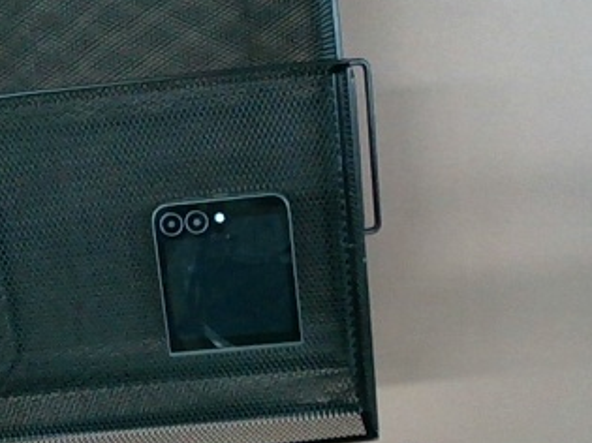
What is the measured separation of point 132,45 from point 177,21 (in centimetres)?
3.5

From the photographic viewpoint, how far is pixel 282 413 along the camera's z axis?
16.28 inches

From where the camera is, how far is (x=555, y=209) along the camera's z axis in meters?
0.53

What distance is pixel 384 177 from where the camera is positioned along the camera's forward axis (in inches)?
20.45

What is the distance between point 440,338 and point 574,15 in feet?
0.80

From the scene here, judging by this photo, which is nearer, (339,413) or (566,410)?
(339,413)

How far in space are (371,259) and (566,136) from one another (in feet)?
0.53

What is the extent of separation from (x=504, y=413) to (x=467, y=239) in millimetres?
139

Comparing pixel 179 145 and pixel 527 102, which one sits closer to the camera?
pixel 179 145

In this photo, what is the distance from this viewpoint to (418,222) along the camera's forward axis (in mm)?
527

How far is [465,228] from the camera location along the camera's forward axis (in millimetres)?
530

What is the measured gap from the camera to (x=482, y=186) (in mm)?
524

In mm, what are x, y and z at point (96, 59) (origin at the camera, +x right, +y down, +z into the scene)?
(-137, -112, 487)

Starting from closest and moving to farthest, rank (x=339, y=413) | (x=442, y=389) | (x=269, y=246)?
(x=269, y=246), (x=339, y=413), (x=442, y=389)

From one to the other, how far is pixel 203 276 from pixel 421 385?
241 millimetres

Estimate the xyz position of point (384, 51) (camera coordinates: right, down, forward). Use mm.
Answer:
(60, -117, 500)

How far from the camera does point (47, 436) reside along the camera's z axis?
403 mm

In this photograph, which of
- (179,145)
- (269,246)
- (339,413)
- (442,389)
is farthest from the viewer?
(442,389)

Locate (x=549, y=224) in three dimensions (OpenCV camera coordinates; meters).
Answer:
(0.180, 0.002, 0.533)

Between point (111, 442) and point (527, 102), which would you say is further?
point (527, 102)

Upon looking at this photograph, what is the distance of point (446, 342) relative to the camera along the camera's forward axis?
1.796 feet

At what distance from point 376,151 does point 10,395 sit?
299mm

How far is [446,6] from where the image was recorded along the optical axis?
0.50 m
